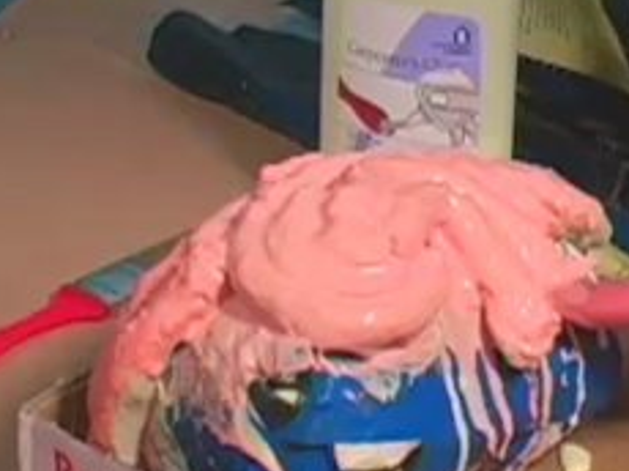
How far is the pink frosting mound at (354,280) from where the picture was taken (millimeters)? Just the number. 1258
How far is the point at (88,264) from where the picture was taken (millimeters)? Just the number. 1509
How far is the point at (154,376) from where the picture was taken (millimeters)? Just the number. 1282
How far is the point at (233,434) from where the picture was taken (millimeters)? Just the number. 1258
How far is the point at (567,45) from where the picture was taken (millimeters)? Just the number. 1567
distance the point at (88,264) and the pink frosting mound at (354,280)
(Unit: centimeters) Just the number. 28.2
